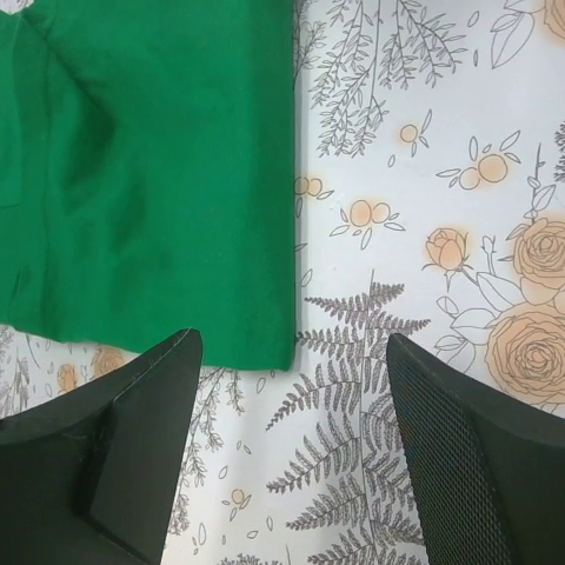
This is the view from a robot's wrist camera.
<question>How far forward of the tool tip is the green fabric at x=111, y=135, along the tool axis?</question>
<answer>Estimated 17.5 cm.</answer>
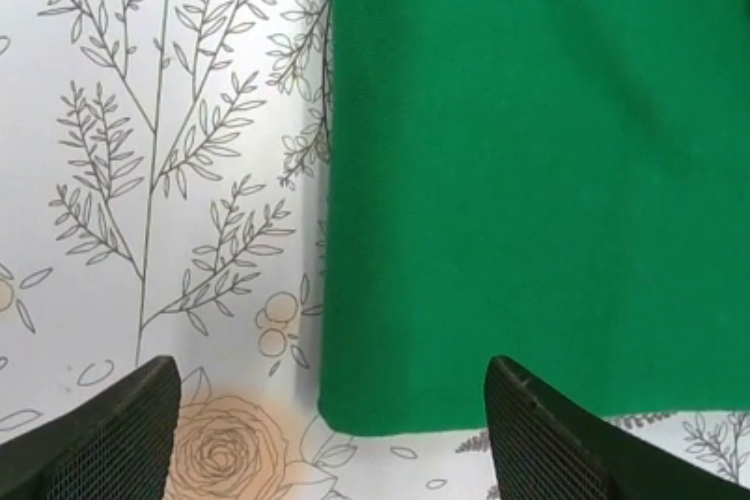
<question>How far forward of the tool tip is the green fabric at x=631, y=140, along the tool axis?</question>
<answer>Estimated 8.9 cm.</answer>
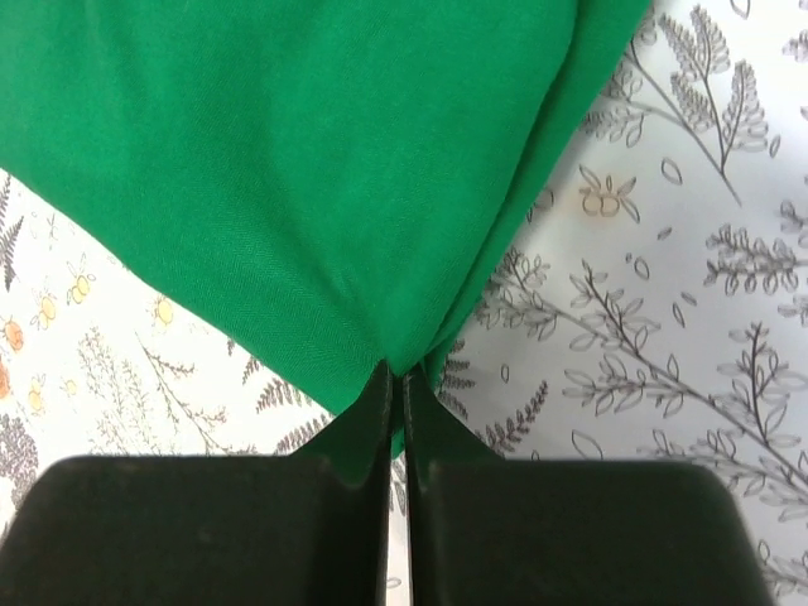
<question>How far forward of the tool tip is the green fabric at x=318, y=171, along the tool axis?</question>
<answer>Estimated 4.2 cm.</answer>
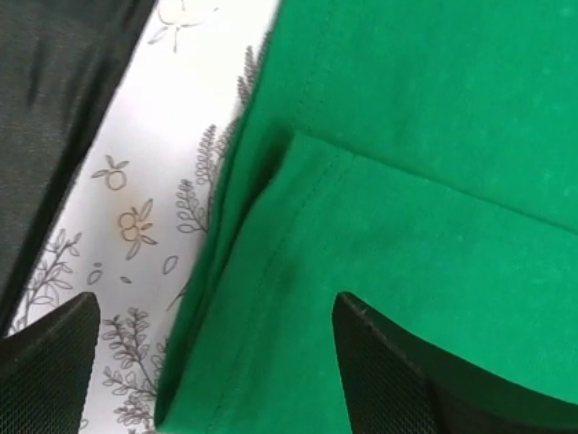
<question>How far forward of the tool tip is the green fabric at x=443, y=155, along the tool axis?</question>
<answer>Estimated 4.7 cm.</answer>
